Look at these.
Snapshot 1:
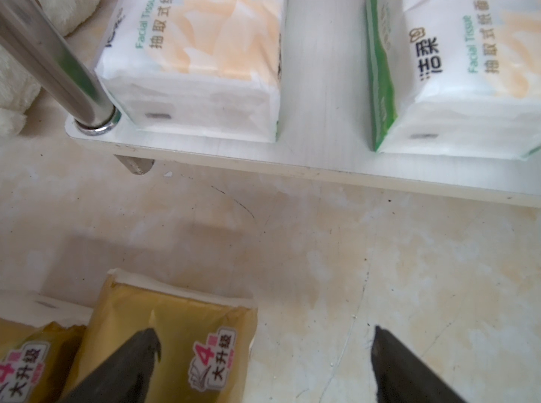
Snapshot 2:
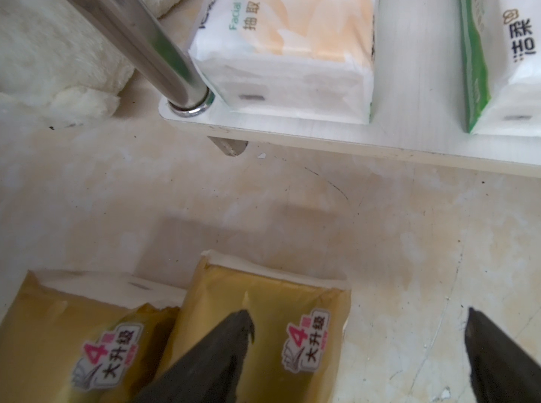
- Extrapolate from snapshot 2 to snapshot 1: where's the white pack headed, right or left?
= left
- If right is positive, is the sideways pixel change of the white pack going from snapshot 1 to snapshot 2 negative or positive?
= positive
